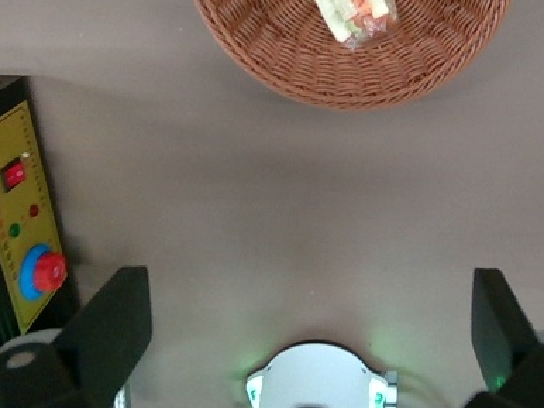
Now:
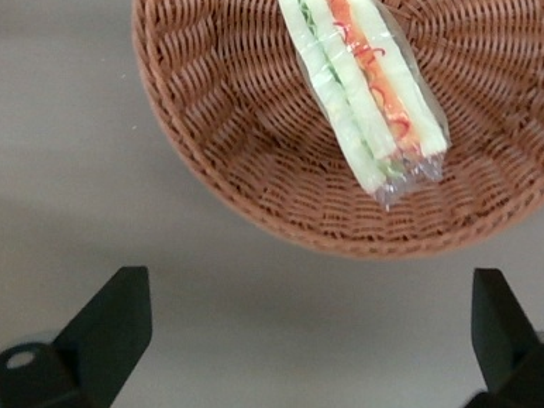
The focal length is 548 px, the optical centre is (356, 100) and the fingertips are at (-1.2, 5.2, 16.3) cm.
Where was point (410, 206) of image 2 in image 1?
[378, 74]
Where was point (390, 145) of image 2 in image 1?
[352, 11]
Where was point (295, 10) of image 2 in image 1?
out of view
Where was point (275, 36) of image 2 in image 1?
out of view
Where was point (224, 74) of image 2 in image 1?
out of view
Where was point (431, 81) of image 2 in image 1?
out of view
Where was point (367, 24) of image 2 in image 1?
out of view
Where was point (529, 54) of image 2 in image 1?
out of view
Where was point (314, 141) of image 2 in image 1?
[309, 32]
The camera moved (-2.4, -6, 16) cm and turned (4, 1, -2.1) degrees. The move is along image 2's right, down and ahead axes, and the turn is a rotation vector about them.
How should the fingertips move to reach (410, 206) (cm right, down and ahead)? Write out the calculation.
Same point in image 1: (378, 74)
Lens distortion: small
With the camera's turn undone = (378, 74) rotated by (-4, -1, 2.1) degrees = (369, 113)
Shift in y = 113 - 206 = -93 px
Pixels from centre = 113 - 100 = 13 px
Depth = (focal length * move down - pixels from centre * move ahead) / shift = (548 * (-6) - 13 * 16) / (-93) = (-3288 - 208) / (-93) = -3496 / (-93) = 37.6 cm
Right of the camera = (x - centre x) * depth / focal length = (410 - 356) * 37.6 / 548 = 3.7 cm
Down from the camera = (y - centre y) * depth / focal length = (206 - 100) * 37.6 / 548 = 7.3 cm
Offset = (right, down, depth) - fingertips = (3.7, 7.3, 37.6) - (-1.2, 5.2, 16.3) = (4.9, 2.1, 21.3) cm
Is that point where the fingertips would close? no
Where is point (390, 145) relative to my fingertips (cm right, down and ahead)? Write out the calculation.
Same point in image 1: (352, 11)
Lens distortion: small
With the camera's turn undone = (352, 11) rotated by (-4, -1, 2.1) degrees = (345, 50)
Shift in y = 50 - 145 = -95 px
Pixels from centre = 50 - 100 = -50 px
Depth = (focal length * move down - pixels from centre * move ahead) / shift = (548 * (-6) - (-50) * 16) / (-95) = (-3288 - (-800)) / (-95) = -2488 / (-95) = 26.2 cm
Right of the camera = (x - centre x) * depth / focal length = (390 - 356) * 26.2 / 548 = 1.6 cm
Down from the camera = (y - centre y) * depth / focal length = (145 - 100) * 26.2 / 548 = 2.2 cm
Offset = (right, down, depth) - fingertips = (1.6, 2.2, 26.2) - (-1.2, 5.2, 16.3) = (2.8, -3.0, 9.9) cm
Is that point where the fingertips would close? no
